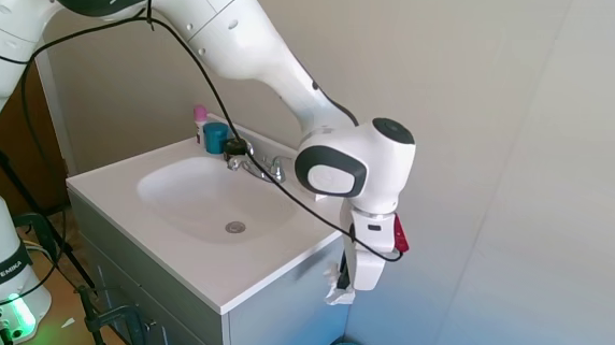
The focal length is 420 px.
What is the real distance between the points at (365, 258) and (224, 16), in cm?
39.1
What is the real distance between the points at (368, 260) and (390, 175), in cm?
13.6
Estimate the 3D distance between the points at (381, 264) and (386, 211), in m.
0.085
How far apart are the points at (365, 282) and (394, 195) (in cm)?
14.6
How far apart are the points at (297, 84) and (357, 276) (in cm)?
31.8
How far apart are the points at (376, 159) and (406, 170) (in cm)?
5.2
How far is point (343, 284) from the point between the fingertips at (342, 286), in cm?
1.9
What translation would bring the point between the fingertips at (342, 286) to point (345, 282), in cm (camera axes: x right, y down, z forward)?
0.3, -1.2, -2.4
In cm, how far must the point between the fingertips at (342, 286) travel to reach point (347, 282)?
2.8
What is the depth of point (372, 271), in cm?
66.3
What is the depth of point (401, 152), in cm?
59.6
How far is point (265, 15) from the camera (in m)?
0.532
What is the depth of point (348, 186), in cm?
62.1
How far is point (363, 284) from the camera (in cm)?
67.8
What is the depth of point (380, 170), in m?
0.612
